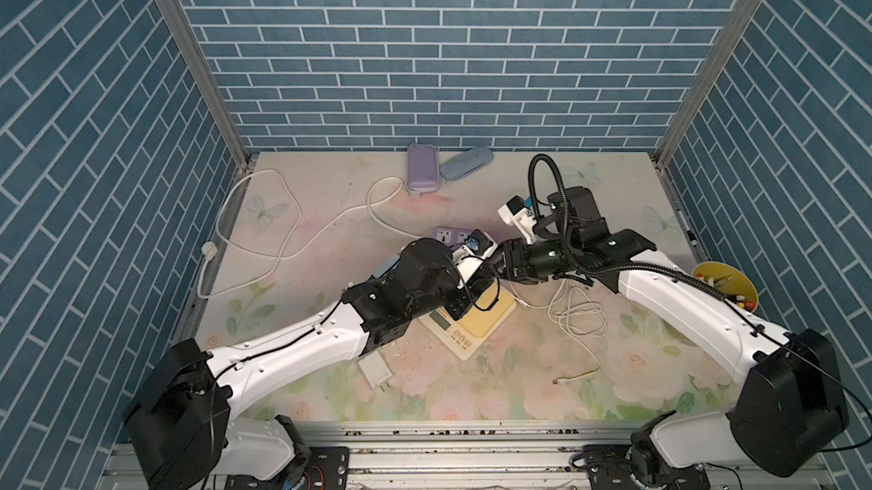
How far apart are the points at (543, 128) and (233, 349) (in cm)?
95.7
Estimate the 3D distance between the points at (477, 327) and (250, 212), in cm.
63.5
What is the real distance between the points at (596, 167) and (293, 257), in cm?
82.2
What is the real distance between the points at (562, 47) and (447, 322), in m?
0.665
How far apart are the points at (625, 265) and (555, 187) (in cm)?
61.8
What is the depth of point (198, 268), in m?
1.050
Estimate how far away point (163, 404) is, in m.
0.431
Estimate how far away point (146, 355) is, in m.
0.869
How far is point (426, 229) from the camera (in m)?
1.082
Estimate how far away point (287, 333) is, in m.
0.502
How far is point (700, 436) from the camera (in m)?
0.561
